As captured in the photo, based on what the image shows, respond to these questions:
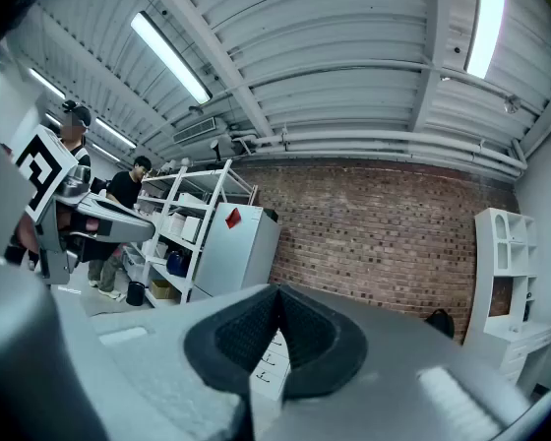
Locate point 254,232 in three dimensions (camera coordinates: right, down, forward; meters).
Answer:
(-0.173, 0.102, 1.216)

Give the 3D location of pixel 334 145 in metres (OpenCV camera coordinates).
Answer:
(0.702, -0.893, 1.592)

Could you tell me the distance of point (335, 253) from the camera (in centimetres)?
150.9

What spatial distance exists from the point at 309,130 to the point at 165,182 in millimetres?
2682

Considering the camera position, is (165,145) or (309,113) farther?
(165,145)

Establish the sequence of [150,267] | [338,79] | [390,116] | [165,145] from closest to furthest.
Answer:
[338,79] < [390,116] < [150,267] < [165,145]

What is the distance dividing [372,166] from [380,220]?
70.3 cm

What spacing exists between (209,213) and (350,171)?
5.646 ft

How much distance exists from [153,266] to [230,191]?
143.8 centimetres

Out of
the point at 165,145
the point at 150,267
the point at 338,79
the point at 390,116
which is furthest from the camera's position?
the point at 165,145

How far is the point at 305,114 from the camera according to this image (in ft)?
5.588

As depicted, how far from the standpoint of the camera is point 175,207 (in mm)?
1974

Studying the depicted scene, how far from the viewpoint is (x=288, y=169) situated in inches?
80.89

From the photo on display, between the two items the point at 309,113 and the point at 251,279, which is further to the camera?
the point at 309,113

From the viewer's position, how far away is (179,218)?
1.675 metres

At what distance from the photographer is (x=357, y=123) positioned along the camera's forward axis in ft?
5.221

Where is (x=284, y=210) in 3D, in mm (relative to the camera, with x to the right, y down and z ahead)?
(117, -130, 1879)

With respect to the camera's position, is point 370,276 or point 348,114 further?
point 348,114

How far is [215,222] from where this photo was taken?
54.81 inches

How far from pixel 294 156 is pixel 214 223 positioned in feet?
4.890

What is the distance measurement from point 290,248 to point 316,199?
2.180ft

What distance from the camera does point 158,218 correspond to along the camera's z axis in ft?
5.991

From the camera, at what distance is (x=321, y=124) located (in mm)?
1776
